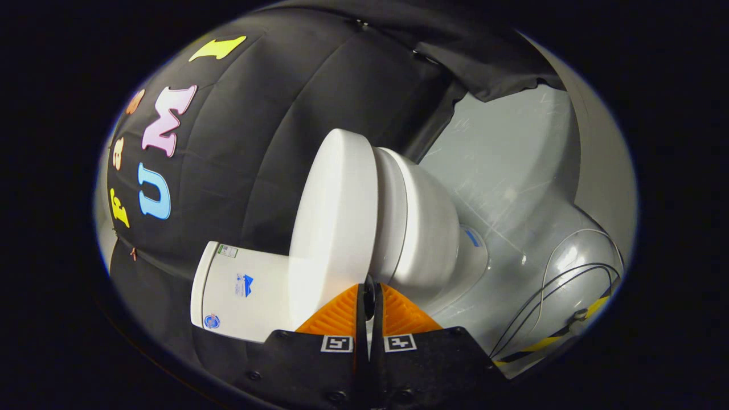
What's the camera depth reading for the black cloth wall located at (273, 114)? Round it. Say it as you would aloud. Fifty centimetres
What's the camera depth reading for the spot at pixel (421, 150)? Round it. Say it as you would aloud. Seventy-four centimetres
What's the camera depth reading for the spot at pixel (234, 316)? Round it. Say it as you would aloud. Thirty centimetres
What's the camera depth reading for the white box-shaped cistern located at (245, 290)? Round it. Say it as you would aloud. Thirty-eight centimetres
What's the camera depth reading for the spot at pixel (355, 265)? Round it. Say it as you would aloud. Fourteen centimetres
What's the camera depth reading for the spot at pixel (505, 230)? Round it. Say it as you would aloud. Forty-two centimetres
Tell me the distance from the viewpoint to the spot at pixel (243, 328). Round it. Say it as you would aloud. Twenty-eight centimetres
